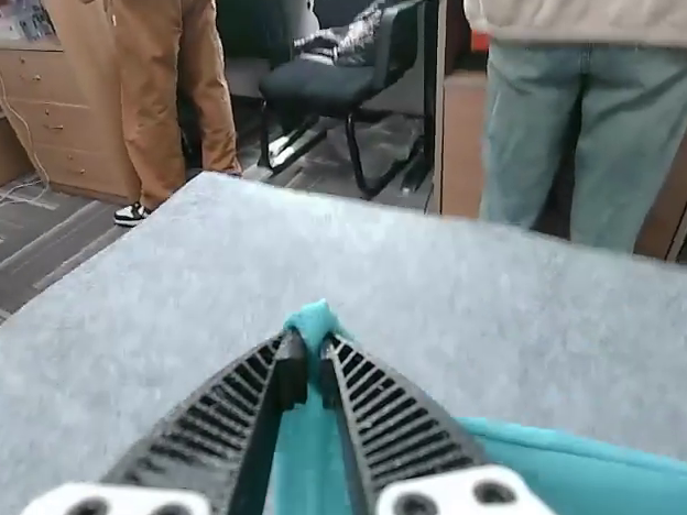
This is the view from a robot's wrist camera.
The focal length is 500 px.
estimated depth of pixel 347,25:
184.4 cm.
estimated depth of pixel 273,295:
41.7 cm.
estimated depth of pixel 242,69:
211.1 cm.
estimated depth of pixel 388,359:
35.4 cm.
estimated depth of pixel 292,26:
194.4 cm.
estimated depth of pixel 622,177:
89.4 cm.
